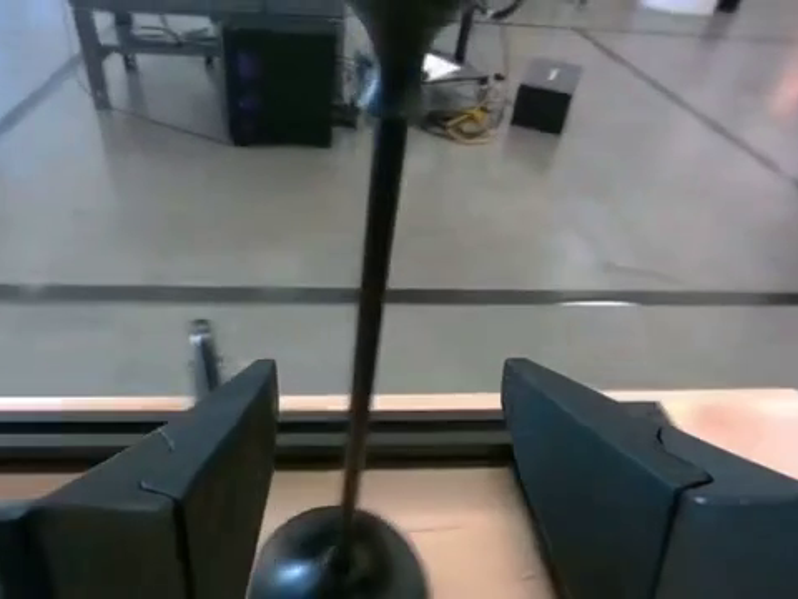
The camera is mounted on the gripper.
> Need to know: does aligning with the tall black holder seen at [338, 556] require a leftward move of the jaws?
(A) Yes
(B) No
(A) Yes
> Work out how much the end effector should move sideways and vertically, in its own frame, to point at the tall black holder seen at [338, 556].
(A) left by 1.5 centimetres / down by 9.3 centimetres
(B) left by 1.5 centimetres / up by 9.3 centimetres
(A) left by 1.5 centimetres / down by 9.3 centimetres
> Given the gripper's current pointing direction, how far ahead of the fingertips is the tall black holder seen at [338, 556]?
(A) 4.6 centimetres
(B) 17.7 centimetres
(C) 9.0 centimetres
(A) 4.6 centimetres
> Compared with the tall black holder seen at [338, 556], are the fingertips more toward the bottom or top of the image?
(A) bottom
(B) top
(B) top
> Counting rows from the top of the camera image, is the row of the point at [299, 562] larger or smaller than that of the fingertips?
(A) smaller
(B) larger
(B) larger
